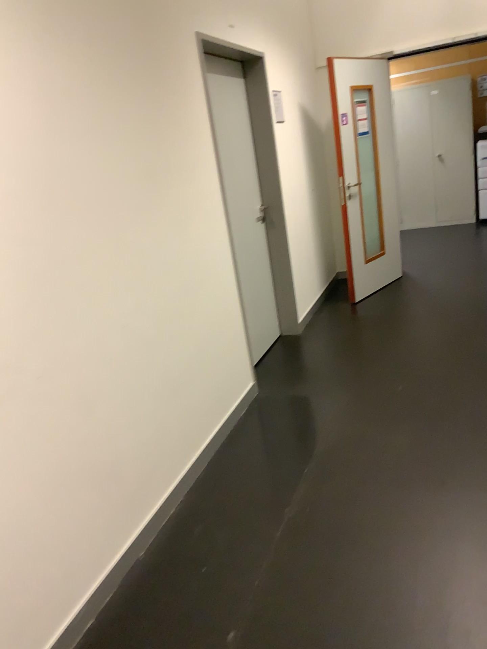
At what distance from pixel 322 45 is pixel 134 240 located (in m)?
3.65

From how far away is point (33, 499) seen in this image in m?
1.62

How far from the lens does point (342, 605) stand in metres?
1.70

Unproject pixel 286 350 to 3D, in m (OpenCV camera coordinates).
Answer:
(0.33, 0.24, 3.99)

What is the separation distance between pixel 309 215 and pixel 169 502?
3.11m

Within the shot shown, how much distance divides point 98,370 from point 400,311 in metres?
3.06

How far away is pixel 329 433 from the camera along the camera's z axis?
107 inches

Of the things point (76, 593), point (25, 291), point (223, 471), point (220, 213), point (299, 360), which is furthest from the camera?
point (299, 360)

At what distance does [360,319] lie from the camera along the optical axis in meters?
4.36

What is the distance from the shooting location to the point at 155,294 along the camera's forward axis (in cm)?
231

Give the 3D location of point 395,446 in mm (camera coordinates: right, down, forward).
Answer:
(715, 601, 2512)

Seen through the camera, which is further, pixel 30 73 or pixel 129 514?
pixel 129 514

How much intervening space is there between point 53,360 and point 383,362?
2331 mm

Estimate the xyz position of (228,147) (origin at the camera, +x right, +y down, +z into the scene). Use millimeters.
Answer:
(-91, -1110, 3510)

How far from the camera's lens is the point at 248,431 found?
2863mm

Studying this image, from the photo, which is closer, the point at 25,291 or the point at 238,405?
the point at 25,291

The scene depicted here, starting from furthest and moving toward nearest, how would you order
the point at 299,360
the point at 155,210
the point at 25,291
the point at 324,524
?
the point at 299,360
the point at 155,210
the point at 324,524
the point at 25,291

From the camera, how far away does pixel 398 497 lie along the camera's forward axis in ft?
7.11

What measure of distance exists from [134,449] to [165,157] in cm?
128

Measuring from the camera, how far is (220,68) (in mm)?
3389

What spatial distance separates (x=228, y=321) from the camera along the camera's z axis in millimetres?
3076

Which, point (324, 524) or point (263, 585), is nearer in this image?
point (263, 585)

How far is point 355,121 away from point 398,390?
257 centimetres
